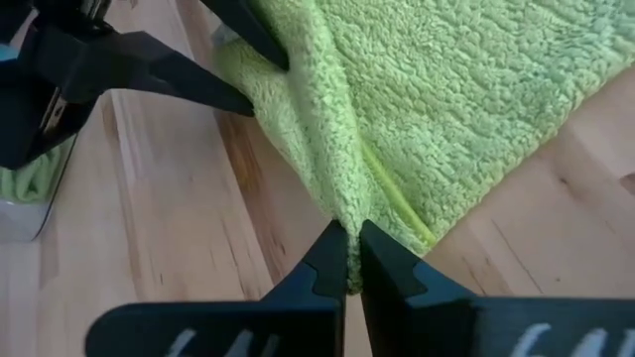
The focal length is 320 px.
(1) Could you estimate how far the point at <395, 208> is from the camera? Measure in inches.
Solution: 4.7 in
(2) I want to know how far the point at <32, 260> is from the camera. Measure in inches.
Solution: 10.7 in
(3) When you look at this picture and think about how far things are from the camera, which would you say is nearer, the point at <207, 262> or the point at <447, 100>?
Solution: The point at <447, 100>
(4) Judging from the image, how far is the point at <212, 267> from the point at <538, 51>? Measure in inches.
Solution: 6.8 in
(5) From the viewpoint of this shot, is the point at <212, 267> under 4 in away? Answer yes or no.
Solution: No
